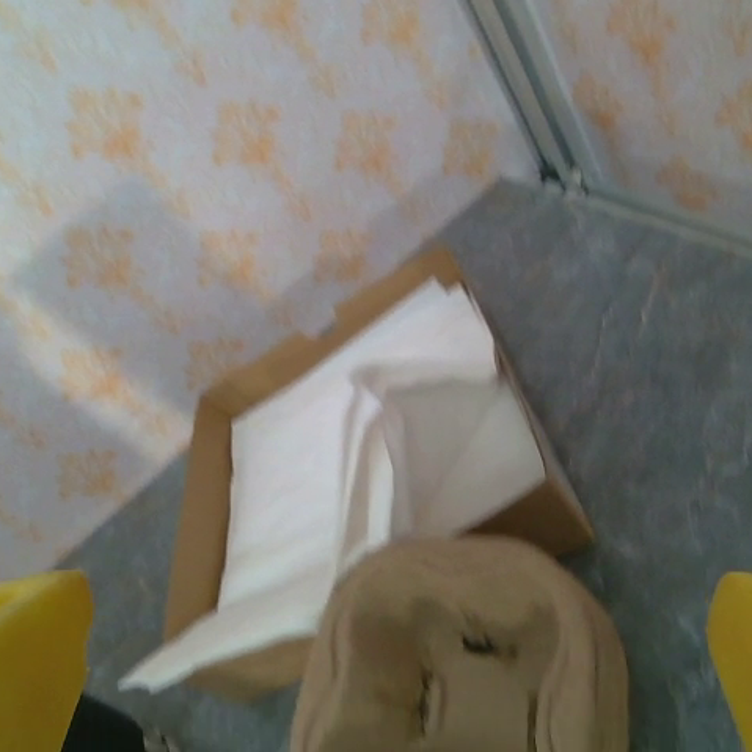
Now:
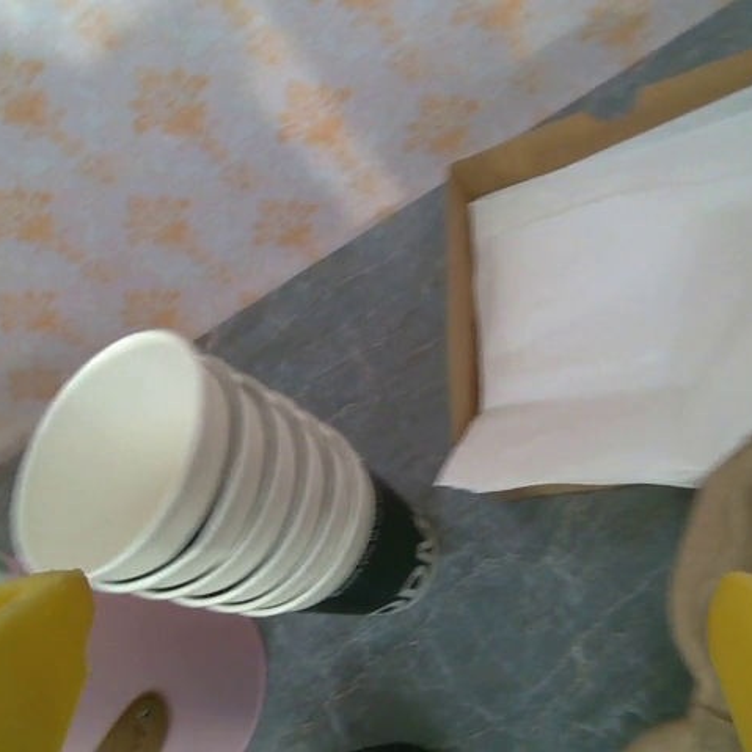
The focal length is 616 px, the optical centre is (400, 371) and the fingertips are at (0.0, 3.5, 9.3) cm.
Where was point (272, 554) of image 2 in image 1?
out of view
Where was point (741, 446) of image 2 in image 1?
[344, 579]
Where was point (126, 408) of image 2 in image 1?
out of view
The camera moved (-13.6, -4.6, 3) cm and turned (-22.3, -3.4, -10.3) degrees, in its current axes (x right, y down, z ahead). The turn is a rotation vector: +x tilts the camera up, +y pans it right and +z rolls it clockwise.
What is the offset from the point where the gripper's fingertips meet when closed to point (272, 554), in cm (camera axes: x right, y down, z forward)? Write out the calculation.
Match in image 1: out of view, so can't triangulate
Estimated depth ≈ 22.2 cm
Right of the camera = (x − centre x) × depth ÷ focal length = (272 − 400) × 22.2 ÷ 616 = -4.6 cm
Down from the camera = (y − centre y) × depth ÷ focal length = (554 − 371) × 22.2 ÷ 616 = 6.6 cm
From the fingertips = (right, down, depth) − fingertips = (-4.6, 6.6, 22.2) − (0.0, 3.5, 9.3) = (-4.6, 3.1, 12.9) cm
Would the fingertips close on that exact spot? no
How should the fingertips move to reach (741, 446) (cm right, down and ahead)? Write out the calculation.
Match in image 1: (344, 579)
Lens distortion: small
With the camera's turn undone = (344, 579) rotated by (22.3, 3.4, 10.3) degrees = (369, 323)
Shift in x = 369 − 741 = -372 px
Pixels from centre = 369 − 400 = -31 px
Depth = (focal length × move right − pixels from centre × move ahead) ÷ shift = (616 × (-13.6) − (-31) × 3) ÷ (-372) = (-8377.6 − (-93)) ÷ (-372) = -8284.6 ÷ (-372) = 22.3 cm
Right of the camera ≈ 12.5 cm
Down from the camera ≈ 2.7 cm
From the fingertips = (right, down, depth) − fingertips = (12.5, 2.7, 22.3) − (0.0, 3.5, 9.3) = (12.5, -0.8, 13.0) cm
Would the fingertips close on that exact spot? no
